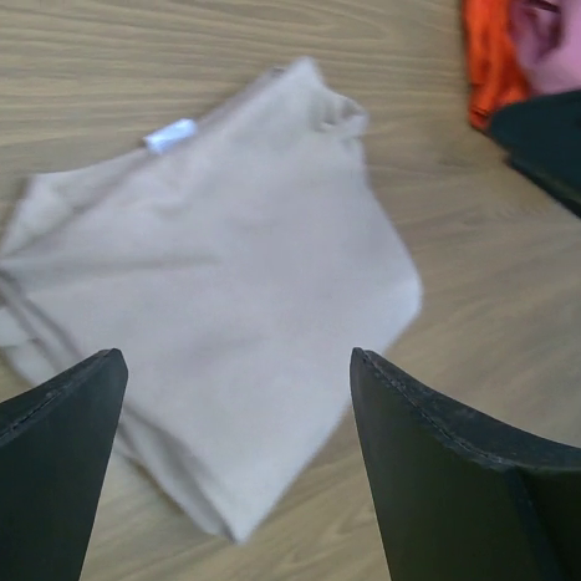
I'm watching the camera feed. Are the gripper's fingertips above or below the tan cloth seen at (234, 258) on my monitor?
In the image, the gripper's fingertips are below the tan cloth seen at (234, 258).
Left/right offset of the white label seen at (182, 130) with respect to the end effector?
It comes to 3.6 cm to the left.
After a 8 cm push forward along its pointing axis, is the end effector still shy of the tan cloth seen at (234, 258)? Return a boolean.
true
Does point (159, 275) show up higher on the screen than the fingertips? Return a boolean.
True.
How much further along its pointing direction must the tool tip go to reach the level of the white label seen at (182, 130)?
It's 17.4 cm.
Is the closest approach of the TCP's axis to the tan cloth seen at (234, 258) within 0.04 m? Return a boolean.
false
